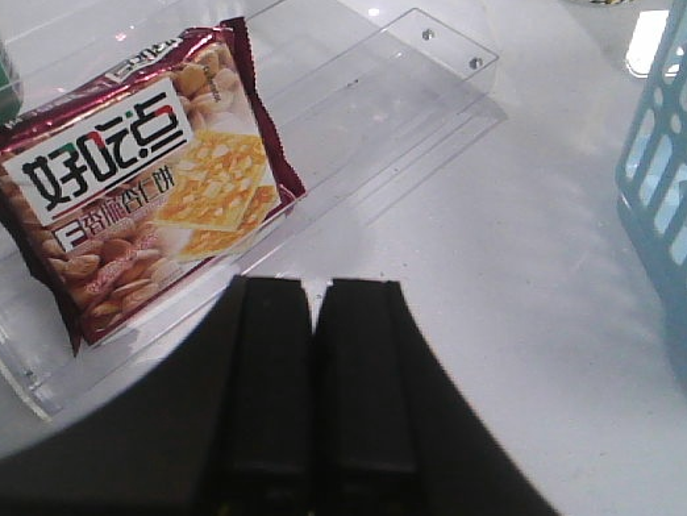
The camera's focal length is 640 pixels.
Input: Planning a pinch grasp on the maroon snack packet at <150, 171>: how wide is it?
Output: 13.8 centimetres.
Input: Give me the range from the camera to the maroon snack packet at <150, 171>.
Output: 30.6 centimetres.
